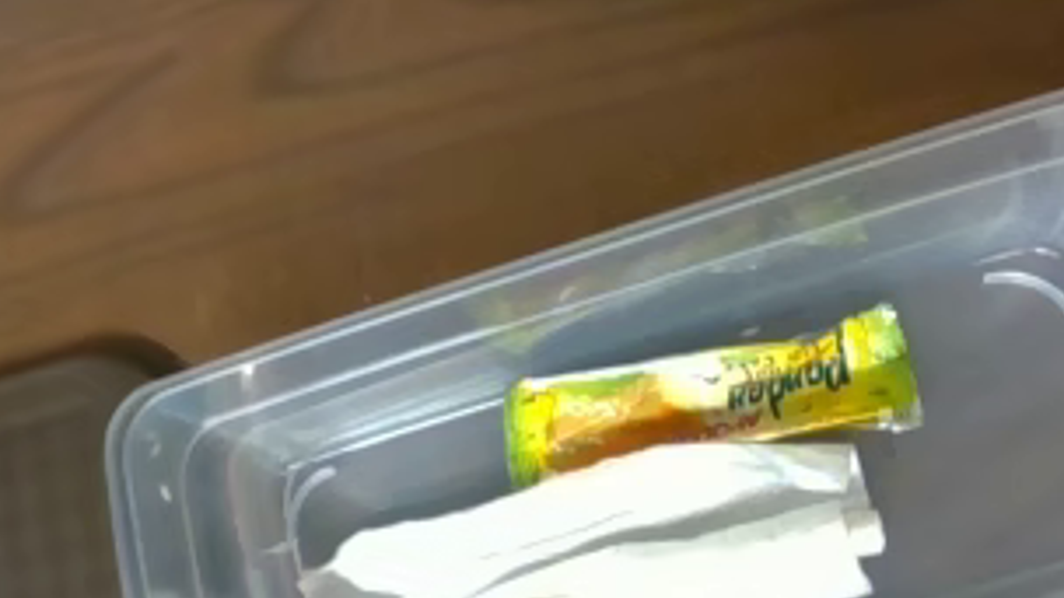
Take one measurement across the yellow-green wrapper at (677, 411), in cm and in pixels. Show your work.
Actual span ≈ 12.9 cm
Endpoints: (510, 446), (907, 364)
Apparent span = √((907 - 510)² + (446 - 364)²) = 405 px
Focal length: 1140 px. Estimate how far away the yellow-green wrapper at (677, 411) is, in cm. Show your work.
Depth = focal length × actual span / apparent span = 1140 × 12.9 / 405 = 36.3 cm
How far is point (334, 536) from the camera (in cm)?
41.8
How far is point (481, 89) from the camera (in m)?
0.440
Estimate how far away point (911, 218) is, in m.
0.355
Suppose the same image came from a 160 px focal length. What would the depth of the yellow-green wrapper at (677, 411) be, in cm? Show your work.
Depth = focal length × actual span / apparent span = 160 × 12.9 / 405 = 5.1 cm
